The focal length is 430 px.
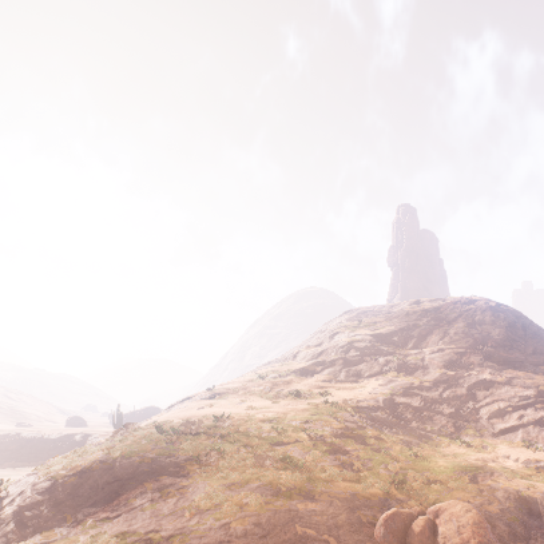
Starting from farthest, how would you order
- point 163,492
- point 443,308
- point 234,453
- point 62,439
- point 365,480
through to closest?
1. point 62,439
2. point 443,308
3. point 234,453
4. point 365,480
5. point 163,492

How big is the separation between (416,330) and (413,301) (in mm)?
17564

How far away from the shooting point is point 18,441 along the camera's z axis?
6318 cm

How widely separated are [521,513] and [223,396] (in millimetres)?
22186

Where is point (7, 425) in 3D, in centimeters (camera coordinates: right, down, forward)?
(-4604, 2788, 7817)

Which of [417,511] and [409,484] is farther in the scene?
[409,484]

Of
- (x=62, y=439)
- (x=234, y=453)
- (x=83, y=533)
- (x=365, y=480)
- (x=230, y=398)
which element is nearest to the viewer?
(x=83, y=533)

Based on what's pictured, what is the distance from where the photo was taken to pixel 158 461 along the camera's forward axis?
827 inches

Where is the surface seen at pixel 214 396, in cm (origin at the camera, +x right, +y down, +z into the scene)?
(-448, 1034, 3434)

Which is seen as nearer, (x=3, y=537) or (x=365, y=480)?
(x=3, y=537)

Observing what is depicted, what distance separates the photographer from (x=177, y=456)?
21.5m

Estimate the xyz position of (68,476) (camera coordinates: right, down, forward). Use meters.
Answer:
(-9.29, 9.66, 20.10)

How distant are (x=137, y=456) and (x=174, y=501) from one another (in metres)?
4.17

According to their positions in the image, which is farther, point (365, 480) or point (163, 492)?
point (365, 480)

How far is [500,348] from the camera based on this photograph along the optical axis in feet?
140

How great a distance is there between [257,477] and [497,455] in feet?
56.5

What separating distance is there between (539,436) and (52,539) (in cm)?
2970

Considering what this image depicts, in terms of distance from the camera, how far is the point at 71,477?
784 inches

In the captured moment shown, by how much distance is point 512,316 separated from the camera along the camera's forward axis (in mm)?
49234

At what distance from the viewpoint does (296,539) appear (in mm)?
15476

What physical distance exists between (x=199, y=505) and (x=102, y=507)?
425 cm

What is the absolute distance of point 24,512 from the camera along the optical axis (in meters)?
18.2

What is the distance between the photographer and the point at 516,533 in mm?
16842
